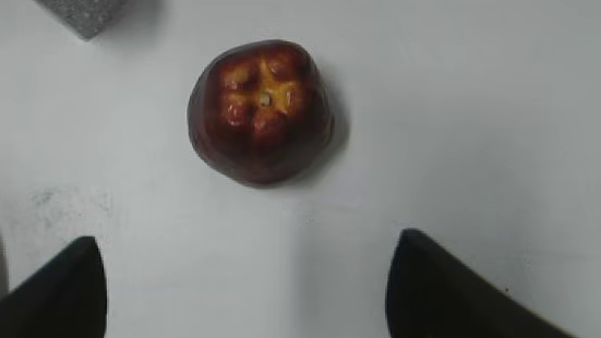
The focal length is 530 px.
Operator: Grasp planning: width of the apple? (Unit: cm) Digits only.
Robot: 6.0
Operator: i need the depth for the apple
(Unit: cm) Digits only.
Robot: 19.8
